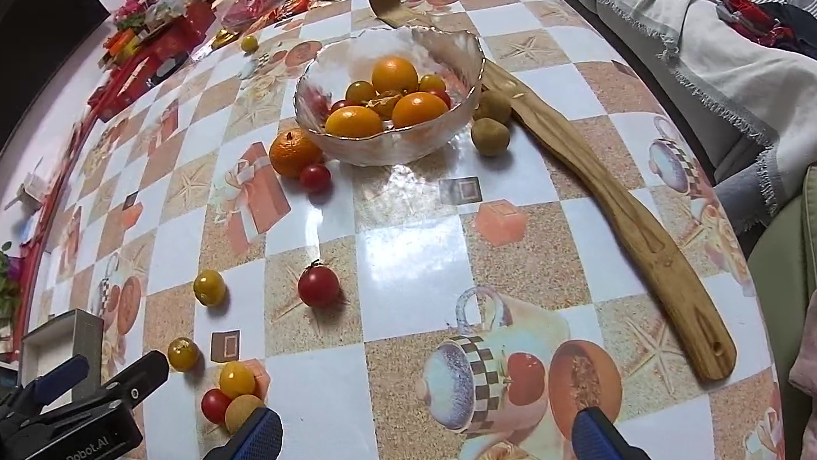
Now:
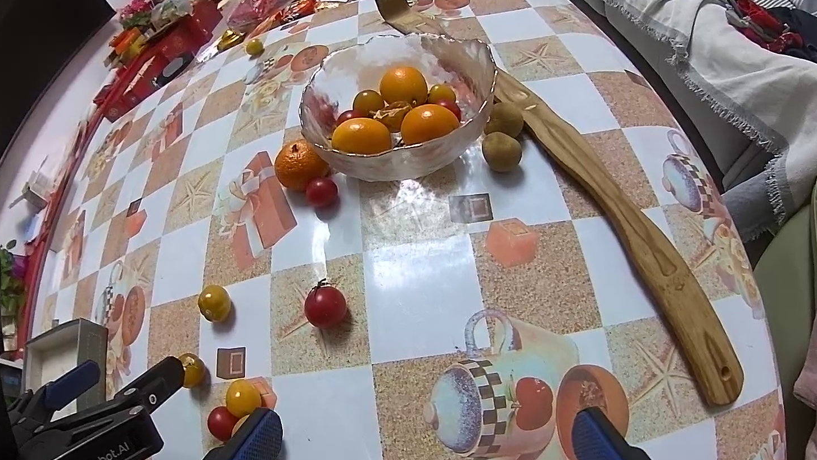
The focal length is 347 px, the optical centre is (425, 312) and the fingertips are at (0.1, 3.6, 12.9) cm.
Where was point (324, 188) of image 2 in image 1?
[318, 174]
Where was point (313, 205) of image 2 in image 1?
[307, 190]
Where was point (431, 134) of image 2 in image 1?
[420, 118]
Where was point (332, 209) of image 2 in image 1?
[325, 194]
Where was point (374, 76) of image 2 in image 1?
[366, 68]
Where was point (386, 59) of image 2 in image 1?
[378, 52]
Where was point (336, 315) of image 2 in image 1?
[329, 295]
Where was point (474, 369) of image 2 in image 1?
[465, 345]
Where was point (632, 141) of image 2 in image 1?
[618, 126]
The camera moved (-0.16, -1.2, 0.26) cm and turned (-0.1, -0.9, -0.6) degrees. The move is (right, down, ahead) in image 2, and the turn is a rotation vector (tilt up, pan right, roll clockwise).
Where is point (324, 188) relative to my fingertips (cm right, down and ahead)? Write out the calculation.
In image 1: (318, 174)
Lens distortion: too large to triangulate
Depth by eye ≈ 20.0 cm
Right of the camera ≈ -6.3 cm
Down from the camera ≈ -7.7 cm
From the fingertips = (right, down, depth) - fingertips = (-6.3, -7.7, 20.0) - (0.1, 3.6, 12.9) = (-6.4, -11.3, 7.1) cm
Would closing now pinch that exact spot? no
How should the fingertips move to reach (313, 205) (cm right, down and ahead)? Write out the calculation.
In image 1: (307, 190)
Lens distortion: too large to triangulate
Depth by eye ≈ 20.7 cm
Right of the camera ≈ -7.2 cm
Down from the camera ≈ -6.9 cm
From the fingertips = (right, down, depth) - fingertips = (-7.2, -6.9, 20.7) - (0.1, 3.6, 12.9) = (-7.3, -10.5, 7.8) cm
Would closing now pinch that exact spot? no
